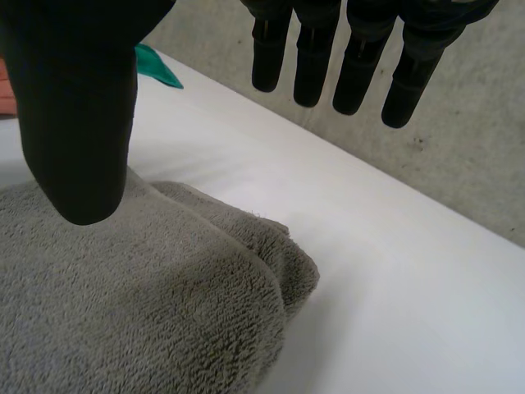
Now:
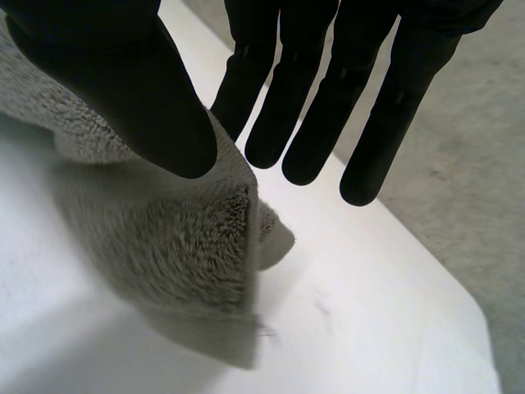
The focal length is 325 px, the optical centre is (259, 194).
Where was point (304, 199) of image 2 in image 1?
[428, 278]
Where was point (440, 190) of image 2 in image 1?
out of view
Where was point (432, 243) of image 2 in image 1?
out of view
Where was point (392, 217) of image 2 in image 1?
[524, 252]
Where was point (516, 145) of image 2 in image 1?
out of view
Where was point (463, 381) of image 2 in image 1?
out of view
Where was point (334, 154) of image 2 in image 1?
[422, 193]
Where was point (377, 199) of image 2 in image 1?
[495, 234]
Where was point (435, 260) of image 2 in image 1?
out of view
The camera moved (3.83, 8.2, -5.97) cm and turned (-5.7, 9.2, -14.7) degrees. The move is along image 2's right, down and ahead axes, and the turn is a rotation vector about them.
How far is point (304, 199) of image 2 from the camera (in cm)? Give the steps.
In image 1: (428, 278)
Lens distortion: small
Corrected for the turn = (428, 278) rotated by (5.7, -9.2, 14.7) degrees = (344, 271)
Shift in y = 271 - 199 = 72 px
Pixels from centre = 271 - 194 = 77 px
Depth = (focal length * move down - pixels from centre * move ahead) / shift = (325 * 8.2 - 77 * (-5.97)) / 72 = (2665 - (-459.69)) / 72 = 3124.69 / 72 = 43.4 cm
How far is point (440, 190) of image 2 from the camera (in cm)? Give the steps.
In image 1: out of view, so can't triangulate
Depth by eye: about 58.1 cm
